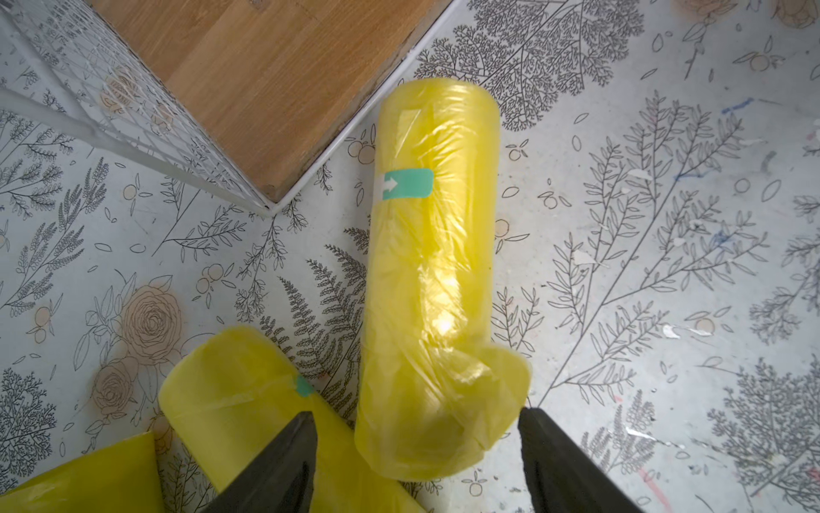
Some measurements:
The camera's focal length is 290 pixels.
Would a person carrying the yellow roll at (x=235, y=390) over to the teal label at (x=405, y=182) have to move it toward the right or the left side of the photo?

right

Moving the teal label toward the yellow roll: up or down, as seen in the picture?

down

